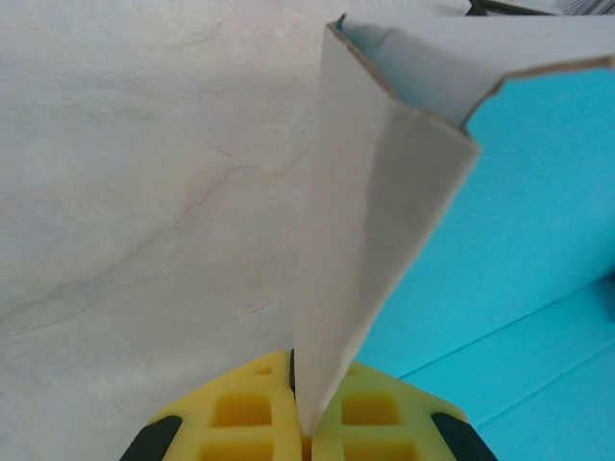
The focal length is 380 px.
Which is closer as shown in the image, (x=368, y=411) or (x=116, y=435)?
(x=368, y=411)

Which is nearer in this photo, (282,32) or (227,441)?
(227,441)

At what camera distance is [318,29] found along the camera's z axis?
14.54 inches

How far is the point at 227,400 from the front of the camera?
0.224ft

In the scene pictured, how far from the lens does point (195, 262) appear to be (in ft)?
0.756

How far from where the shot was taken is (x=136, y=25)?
29.5 cm

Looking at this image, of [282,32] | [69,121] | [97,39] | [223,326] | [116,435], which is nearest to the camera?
[116,435]

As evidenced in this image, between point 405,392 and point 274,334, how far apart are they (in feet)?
0.547

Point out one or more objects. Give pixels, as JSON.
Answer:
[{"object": "paper box", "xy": [538, 251]}]

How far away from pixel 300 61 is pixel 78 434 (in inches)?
12.46

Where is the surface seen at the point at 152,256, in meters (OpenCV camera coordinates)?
(-0.089, 0.015, 0.223)

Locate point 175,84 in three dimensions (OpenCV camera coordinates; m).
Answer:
(-0.096, -0.111, 0.283)

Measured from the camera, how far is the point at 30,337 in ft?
0.612

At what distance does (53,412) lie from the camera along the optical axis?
17.7 cm

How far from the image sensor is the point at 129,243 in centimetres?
22.2

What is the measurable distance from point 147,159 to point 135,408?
0.495 feet

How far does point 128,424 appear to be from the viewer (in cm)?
18.5
